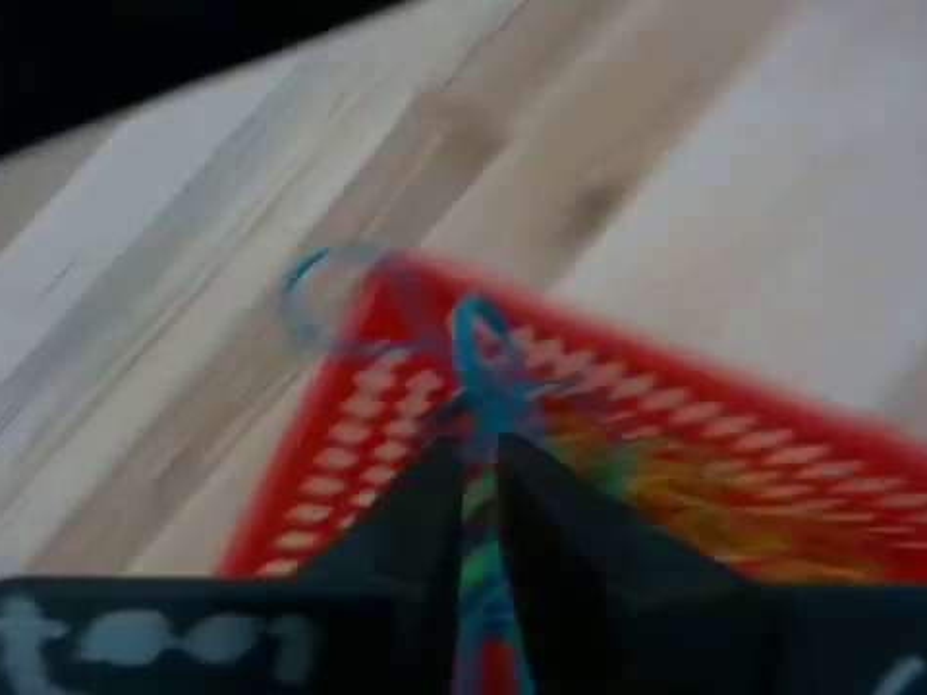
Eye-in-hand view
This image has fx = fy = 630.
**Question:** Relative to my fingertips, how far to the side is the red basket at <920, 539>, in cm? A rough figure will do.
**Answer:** right by 11 centimetres

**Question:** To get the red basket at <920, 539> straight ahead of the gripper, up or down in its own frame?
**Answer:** down

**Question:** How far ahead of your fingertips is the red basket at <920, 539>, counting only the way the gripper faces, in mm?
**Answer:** 35 millimetres

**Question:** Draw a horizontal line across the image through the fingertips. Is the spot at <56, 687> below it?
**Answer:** yes

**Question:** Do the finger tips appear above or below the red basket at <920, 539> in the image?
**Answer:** above

